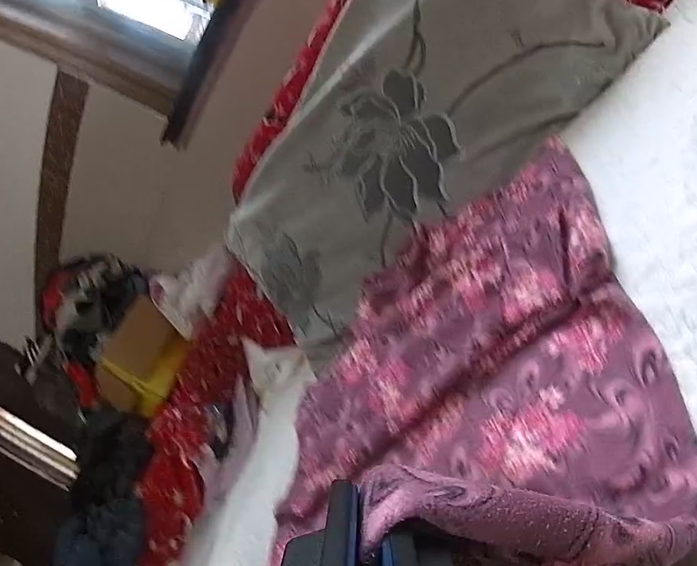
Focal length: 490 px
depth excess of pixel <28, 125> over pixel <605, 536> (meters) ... 0.937
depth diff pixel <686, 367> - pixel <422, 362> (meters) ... -0.197
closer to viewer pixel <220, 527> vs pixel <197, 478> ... pixel <220, 527>
